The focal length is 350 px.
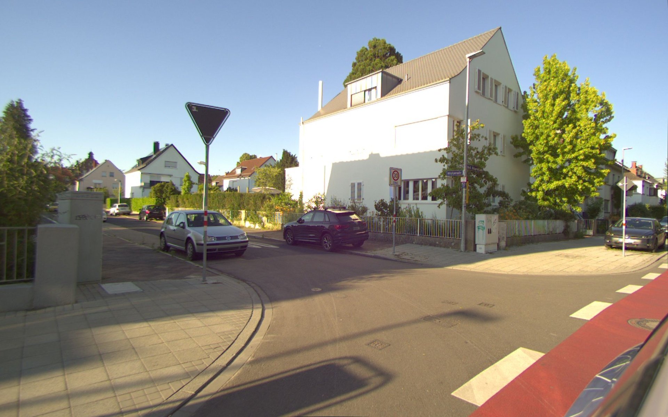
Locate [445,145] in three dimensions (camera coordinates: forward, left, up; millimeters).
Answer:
(16754, -5604, 2738)

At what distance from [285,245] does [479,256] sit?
7.56 m

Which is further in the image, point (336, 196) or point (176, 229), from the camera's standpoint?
point (336, 196)

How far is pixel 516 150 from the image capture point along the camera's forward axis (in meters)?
21.7

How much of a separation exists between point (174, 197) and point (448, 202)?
104ft

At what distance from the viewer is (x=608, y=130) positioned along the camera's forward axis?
20.0m

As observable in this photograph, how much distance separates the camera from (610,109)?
2003 cm

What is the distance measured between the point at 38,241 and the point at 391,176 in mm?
10317

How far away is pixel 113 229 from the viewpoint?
21508 mm

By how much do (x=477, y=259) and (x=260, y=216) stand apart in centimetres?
1607

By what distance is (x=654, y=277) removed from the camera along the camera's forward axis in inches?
344

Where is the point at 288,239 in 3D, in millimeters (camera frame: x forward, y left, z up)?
(15753, 1871, -1554)

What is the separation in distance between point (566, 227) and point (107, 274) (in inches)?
880

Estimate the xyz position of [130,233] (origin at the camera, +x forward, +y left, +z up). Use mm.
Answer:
(19005, 10930, -1545)

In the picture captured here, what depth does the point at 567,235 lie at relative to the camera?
19.9 meters

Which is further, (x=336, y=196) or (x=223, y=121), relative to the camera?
(x=336, y=196)

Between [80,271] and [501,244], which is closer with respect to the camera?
[80,271]

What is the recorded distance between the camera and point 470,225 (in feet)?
42.6

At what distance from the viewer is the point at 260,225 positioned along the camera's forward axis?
2363cm

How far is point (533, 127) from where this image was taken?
19457mm

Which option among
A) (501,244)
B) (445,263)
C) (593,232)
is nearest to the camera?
(445,263)

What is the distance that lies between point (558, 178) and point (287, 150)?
38069 millimetres

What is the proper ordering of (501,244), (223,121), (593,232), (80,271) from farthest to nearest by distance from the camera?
1. (593,232)
2. (501,244)
3. (223,121)
4. (80,271)
